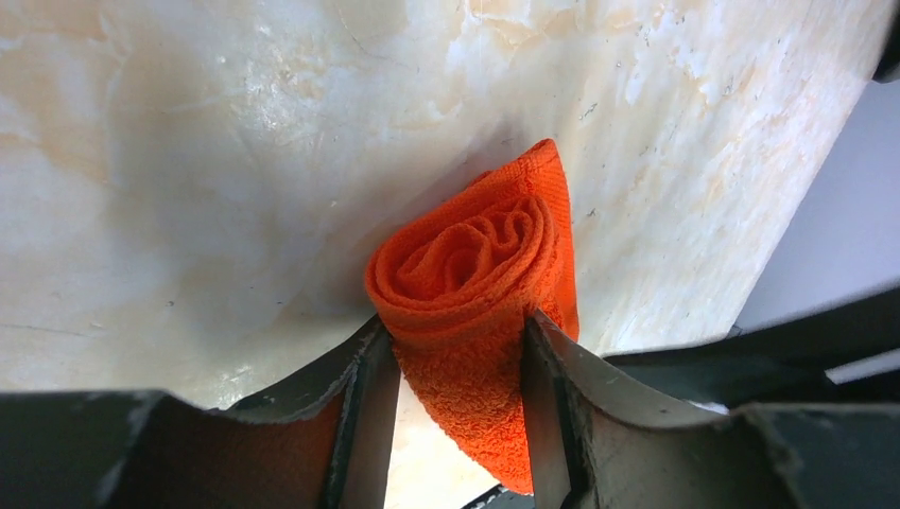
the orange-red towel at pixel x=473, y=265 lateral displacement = 0.5 cm to the right.
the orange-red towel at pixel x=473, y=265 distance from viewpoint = 13.1 cm.
